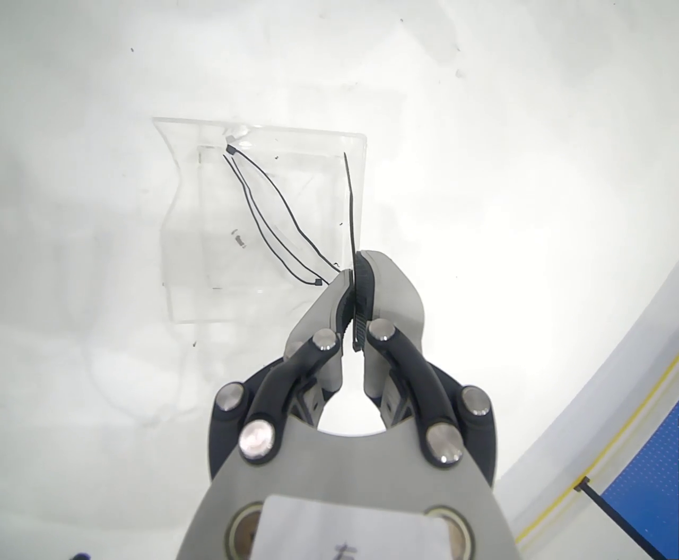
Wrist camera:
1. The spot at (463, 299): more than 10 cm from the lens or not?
Yes.
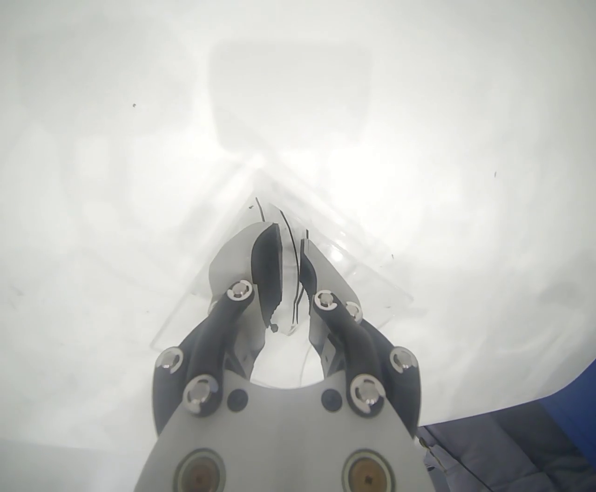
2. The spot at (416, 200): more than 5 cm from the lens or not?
Yes.
